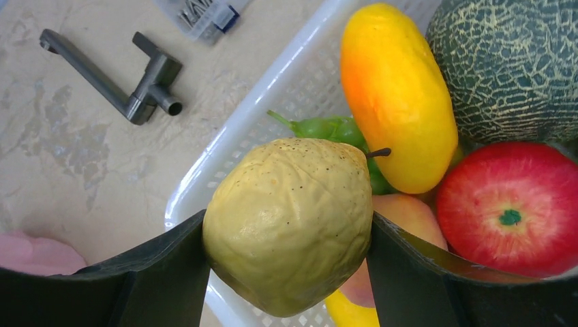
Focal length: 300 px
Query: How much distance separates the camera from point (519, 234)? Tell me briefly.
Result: The distance from the camera to point (519, 234) is 5.7 inches.
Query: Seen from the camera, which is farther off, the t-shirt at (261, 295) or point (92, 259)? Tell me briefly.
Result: I'd need a view that shows the t-shirt, and this one doesn't.
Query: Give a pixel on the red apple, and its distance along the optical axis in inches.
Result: (511, 211), 5.7 inches
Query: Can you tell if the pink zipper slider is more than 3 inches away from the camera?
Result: The camera can't see the pink zipper slider from here.
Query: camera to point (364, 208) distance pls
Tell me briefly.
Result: Measured from the camera, point (364, 208) is 4.5 inches away.
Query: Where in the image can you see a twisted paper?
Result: I can't find the twisted paper in this picture.
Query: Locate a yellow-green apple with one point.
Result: (290, 218)
